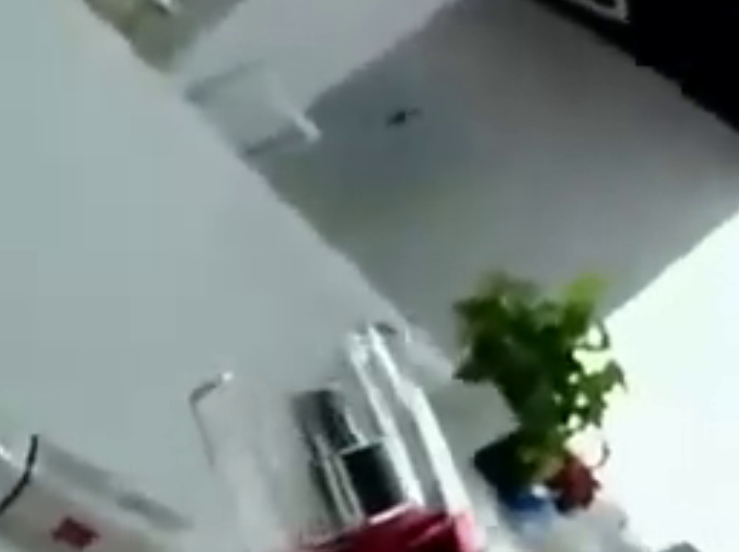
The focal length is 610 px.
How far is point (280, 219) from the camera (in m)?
1.050
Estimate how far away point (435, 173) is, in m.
2.926
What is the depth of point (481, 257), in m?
2.675
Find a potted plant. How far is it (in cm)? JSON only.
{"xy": [533, 346], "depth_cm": 99.3}
